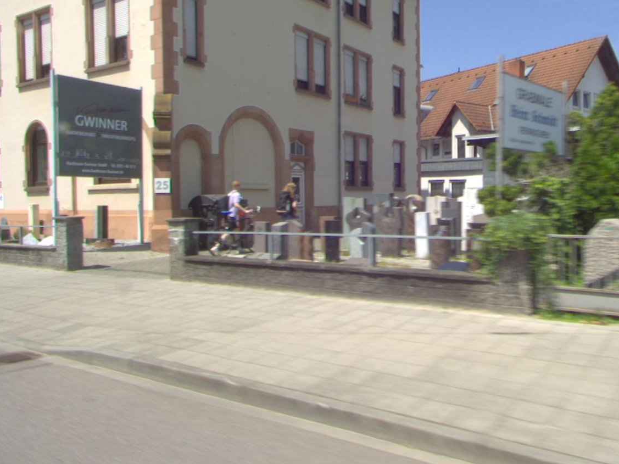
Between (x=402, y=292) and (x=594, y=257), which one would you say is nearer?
(x=594, y=257)

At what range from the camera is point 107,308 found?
790cm

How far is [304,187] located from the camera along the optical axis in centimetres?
1983

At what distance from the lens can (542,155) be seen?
7.01 metres

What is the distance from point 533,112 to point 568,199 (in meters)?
1.37

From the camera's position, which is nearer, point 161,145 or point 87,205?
point 161,145

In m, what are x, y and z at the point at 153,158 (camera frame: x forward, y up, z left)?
(15.33, 1.91, 4.12)

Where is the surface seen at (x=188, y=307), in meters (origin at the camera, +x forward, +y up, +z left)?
(7.55, -0.96, 1.56)

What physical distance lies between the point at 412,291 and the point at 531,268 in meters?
1.58

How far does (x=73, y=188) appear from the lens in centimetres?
1774

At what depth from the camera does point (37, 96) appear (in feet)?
61.8

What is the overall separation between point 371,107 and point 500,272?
17.5 m

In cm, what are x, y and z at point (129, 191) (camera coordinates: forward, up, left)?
(1614, 112, 496)

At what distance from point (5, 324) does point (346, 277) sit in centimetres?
433

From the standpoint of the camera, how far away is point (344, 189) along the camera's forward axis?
21424 mm

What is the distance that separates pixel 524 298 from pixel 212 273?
5266 mm

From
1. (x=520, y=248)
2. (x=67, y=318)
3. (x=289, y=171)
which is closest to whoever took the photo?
(x=520, y=248)

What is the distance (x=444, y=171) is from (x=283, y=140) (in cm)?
1535

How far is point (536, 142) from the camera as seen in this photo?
7.56 metres

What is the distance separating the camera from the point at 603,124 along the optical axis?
8.43 meters

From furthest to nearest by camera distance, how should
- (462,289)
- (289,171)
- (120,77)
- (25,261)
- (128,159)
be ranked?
(289,171) → (120,77) → (128,159) → (25,261) → (462,289)

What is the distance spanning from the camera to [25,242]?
1334 centimetres
